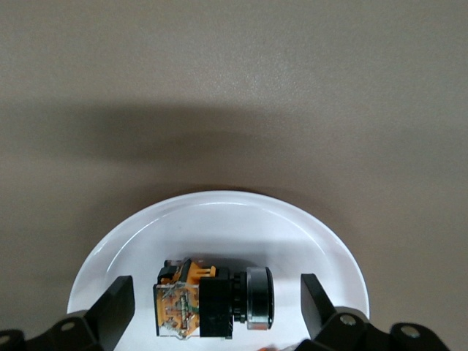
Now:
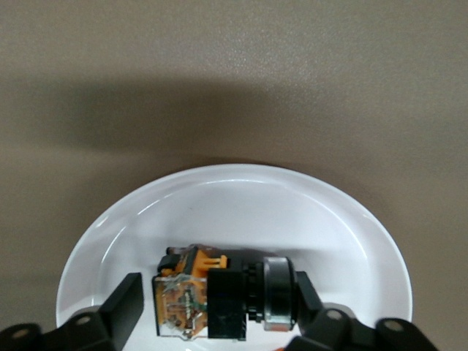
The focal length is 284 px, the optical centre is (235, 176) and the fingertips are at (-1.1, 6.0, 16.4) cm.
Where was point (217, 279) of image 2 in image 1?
[207, 286]
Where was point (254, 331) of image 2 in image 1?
[239, 330]
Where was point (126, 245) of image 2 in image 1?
[129, 256]
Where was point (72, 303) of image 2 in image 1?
[82, 307]
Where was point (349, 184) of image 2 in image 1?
[312, 203]
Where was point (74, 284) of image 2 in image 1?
[84, 291]
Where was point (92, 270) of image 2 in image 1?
[99, 279]
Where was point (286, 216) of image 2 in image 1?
[263, 232]
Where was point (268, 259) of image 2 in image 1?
[250, 269]
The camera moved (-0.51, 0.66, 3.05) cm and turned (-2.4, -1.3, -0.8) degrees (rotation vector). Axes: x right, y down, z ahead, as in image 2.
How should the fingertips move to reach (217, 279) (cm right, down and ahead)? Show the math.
Match in image 1: (207, 286)
Lens distortion: small
With the camera's turn undone = (207, 286) rotated by (2.4, 1.3, 0.8) degrees = (212, 272)
Parallax in y = 272 − 279 = -7 px, too small to triangulate
Estimated depth ≈ 13.1 cm
Right of the camera = (x − centre x) × depth / focal length = (217 − 235) × 13.1 / 284 = -0.8 cm
Down from the camera = (y − centre y) × depth / focal length = (279 − 176) × 13.1 / 284 = 4.8 cm
Offset = (right, down, depth) − fingertips = (-0.8, 4.8, 13.1) − (-1.1, 6.0, 16.4) = (0.3, -1.2, -3.3) cm
If I closed now, would that point be between the fingertips? maybe
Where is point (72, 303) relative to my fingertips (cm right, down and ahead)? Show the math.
Match in image 1: (82, 307)
Lens distortion: small
With the camera's turn undone = (82, 307) rotated by (2.4, 1.3, 0.8) degrees = (91, 289)
Parallax in x = 91 − 72 = 19 px
Pixels from centre = 91 − 235 = -144 px
Depth = (focal length × move right − pixels from centre × move ahead) / parallax = (284 × (-0.51) − (-144) × 3.05) / 19 = (-144.84 − (-439.2)) / 19 = 294.36 / 19 = 15.5 cm
Right of the camera ≈ -9.1 cm
Down from the camera ≈ 7.0 cm
Offset = (right, down, depth) − fingertips = (-9.1, 7.0, 15.5) − (-1.1, 6.0, 16.4) = (-8.0, 1.0, -0.9) cm
If I closed now, would that point be between the fingertips? no
